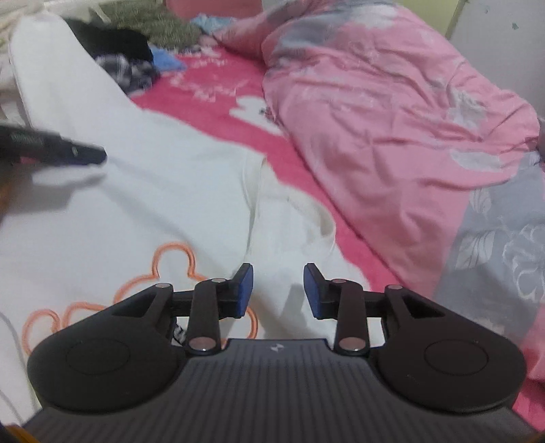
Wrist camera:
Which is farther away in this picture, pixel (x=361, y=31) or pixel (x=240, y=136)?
pixel (x=361, y=31)

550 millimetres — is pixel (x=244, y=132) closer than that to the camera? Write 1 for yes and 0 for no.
1

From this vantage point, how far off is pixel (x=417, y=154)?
around 291 millimetres

